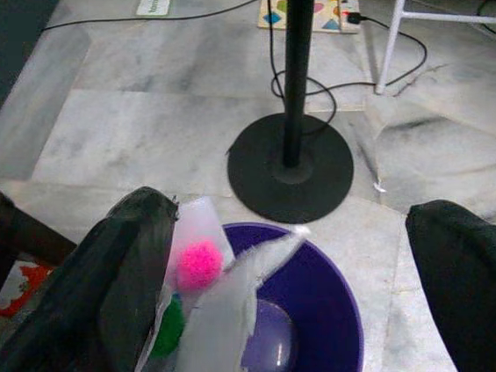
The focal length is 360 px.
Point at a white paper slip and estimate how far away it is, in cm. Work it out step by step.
Position in the image: (154, 3)
Opposite edges: (140, 2), (170, 3)
Apparent size = sqrt((170 - 140)^2 + (3 - 2)^2) = 30 px
Actual size: about 9.1 cm
Depth = focal length * actual size / apparent size = 360 * 9.1 / 30 = 109.2 cm
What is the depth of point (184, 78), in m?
0.944
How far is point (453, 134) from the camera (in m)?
0.866
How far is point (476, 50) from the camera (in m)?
0.970
